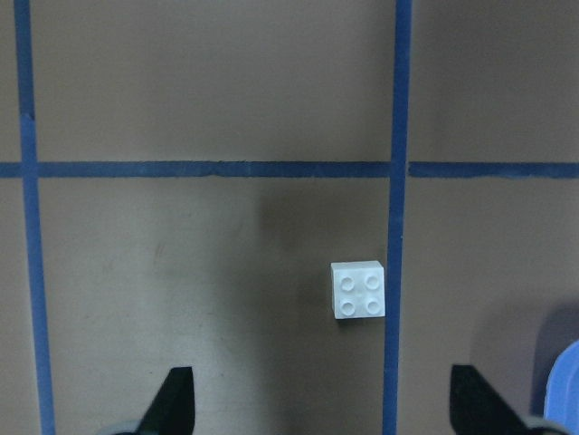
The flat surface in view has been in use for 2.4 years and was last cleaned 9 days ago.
Prompt: How far does the camera sit from the spot at pixel (x=476, y=150) (mm)? Just the number.
Response: 253

Prompt: distance from camera to the spot at pixel (x=2, y=393) (mm)? Just the number.
Response: 267

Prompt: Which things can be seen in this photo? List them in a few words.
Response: Studded white brick, tape lines, rounded blue object, dark gripper fingers

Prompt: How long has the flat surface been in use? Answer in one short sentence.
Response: It has been in use for 2.4 years.

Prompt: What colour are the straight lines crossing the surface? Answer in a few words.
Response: Dark blue

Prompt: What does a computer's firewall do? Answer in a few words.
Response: Filters network traffic

Prompt: Next, the distance between the white blocks at (x=357, y=290) and the spot at pixel (x=357, y=299). Measure in mm. Just the number.
Response: 5

Prompt: I need to know: is the white blocks at (x=357, y=290) over 200 millimetres from the camera?
Response: yes

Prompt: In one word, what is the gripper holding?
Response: Nothing

